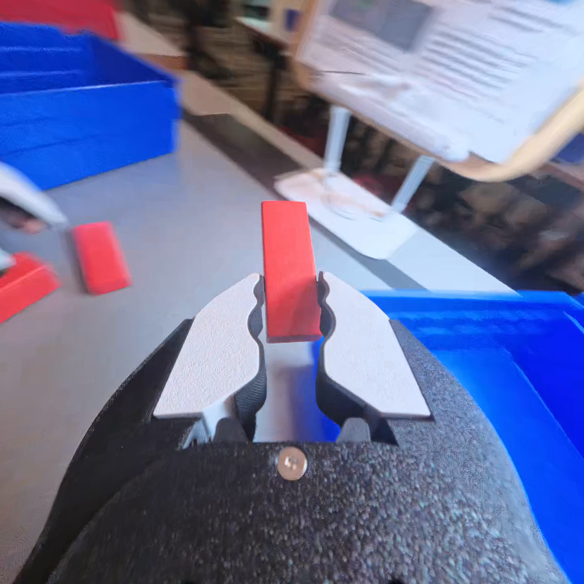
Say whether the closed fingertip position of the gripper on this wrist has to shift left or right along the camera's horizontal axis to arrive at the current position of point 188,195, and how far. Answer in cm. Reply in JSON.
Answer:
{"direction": "left", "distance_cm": 15.3}

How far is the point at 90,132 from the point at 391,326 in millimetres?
414

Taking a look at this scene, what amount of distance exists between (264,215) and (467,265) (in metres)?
0.420

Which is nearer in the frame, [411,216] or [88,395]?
[88,395]

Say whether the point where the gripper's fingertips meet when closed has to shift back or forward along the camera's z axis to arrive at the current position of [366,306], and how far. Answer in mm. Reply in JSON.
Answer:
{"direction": "back", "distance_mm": 43}

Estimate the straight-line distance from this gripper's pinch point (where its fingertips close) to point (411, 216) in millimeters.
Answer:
2053

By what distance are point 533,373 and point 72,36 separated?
0.808m

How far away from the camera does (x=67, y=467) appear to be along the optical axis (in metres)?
0.164

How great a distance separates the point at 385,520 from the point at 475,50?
37.8 centimetres

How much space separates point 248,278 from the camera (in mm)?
120

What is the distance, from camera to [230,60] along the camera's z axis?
356.9cm

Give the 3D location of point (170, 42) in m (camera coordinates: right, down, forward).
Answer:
(-1.572, -3.236, 3.177)

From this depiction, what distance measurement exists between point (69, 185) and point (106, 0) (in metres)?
0.599

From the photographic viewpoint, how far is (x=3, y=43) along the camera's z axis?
33.5 cm

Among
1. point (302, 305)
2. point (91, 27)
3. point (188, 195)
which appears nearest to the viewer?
point (302, 305)

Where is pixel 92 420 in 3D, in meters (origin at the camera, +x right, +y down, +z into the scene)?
(-0.148, 0.096, 0.183)

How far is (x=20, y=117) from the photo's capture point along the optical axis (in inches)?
9.67

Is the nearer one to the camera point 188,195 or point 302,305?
point 302,305

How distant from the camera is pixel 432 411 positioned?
0.063 m

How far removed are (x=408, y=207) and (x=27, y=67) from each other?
6.672ft

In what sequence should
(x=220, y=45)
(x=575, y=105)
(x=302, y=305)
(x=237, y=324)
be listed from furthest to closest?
(x=220, y=45), (x=575, y=105), (x=302, y=305), (x=237, y=324)

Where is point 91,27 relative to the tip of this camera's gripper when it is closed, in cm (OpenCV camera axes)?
(-46.9, -61.2, 43.0)

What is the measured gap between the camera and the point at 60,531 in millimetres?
44

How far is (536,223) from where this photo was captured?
1.356 metres

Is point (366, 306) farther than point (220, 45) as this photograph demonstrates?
No

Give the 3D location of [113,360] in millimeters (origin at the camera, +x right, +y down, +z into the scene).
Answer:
(-153, 59, 209)

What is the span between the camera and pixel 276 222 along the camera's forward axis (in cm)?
15.3
